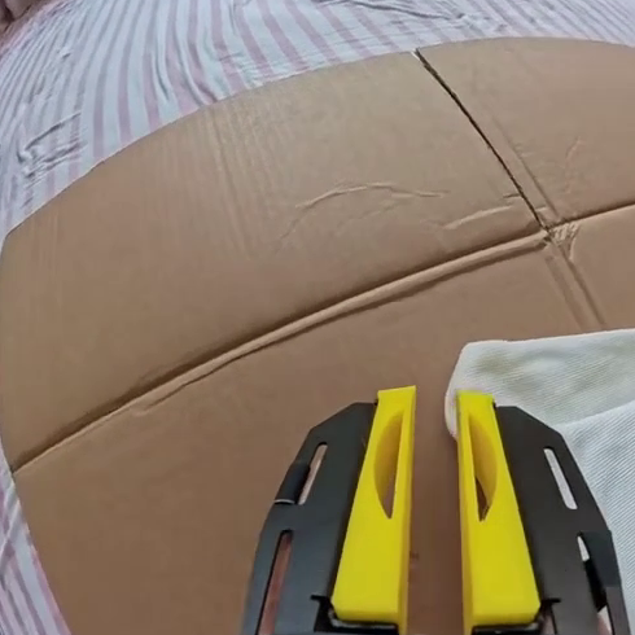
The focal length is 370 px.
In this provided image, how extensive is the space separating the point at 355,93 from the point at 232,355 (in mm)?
286

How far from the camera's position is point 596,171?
290 millimetres

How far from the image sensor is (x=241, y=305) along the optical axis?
28.6 centimetres

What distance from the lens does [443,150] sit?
0.312 metres

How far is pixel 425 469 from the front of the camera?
22.4 cm

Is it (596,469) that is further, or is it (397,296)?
(397,296)

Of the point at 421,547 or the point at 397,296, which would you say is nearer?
the point at 421,547

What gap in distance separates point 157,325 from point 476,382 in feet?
0.809

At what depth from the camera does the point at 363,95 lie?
1.151ft

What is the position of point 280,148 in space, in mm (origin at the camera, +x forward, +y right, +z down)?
(336, -41, -158)

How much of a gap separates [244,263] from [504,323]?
208 millimetres

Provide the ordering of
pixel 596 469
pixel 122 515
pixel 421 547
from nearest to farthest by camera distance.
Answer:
pixel 596 469 < pixel 421 547 < pixel 122 515

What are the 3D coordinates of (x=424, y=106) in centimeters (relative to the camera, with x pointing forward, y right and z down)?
(33.6, 9.3, -21.8)

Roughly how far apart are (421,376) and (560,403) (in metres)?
0.101

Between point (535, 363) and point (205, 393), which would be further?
point (205, 393)

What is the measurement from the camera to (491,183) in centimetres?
29.3

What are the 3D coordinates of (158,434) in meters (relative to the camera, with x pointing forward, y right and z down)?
(0.263, -0.125, 0.081)

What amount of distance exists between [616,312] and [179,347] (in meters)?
0.358

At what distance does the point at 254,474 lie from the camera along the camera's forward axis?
0.242 m

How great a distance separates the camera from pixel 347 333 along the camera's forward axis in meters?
0.265

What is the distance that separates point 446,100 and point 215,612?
0.500 meters

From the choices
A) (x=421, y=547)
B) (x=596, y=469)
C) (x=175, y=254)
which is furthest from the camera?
(x=175, y=254)

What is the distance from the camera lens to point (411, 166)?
12.18 inches
